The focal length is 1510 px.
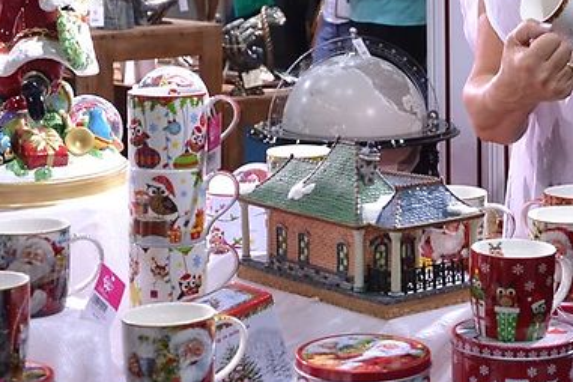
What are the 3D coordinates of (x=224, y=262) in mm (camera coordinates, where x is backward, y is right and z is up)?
(-1719, -68, -79)

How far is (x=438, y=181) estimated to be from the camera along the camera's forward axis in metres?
1.68

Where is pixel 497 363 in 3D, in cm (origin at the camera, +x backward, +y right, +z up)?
(-137, 19, -16)

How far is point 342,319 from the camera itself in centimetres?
161

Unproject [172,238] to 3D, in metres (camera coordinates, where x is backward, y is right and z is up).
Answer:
(-1.60, -0.12, -0.05)

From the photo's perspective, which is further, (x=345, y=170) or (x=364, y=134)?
(x=364, y=134)

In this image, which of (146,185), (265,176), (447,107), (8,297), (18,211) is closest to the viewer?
(8,297)

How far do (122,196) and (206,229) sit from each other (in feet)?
2.38

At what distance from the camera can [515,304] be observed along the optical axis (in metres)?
1.37

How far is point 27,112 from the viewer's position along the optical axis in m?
2.34

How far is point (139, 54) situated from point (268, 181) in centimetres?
239

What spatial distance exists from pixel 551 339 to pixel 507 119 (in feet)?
2.24

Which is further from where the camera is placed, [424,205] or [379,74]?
[379,74]

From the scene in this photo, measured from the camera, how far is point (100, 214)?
2.30 metres

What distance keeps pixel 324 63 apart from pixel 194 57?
2.06 meters

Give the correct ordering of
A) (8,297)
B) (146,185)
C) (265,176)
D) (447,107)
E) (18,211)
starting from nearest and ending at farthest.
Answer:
(8,297) < (146,185) < (265,176) < (18,211) < (447,107)

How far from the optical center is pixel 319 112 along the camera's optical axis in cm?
212

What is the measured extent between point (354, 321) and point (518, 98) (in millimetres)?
466

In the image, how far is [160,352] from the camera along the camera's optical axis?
4.58ft

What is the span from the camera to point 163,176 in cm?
159

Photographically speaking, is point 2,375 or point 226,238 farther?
point 226,238

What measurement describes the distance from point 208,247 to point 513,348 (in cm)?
42

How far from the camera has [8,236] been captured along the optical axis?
5.24 ft
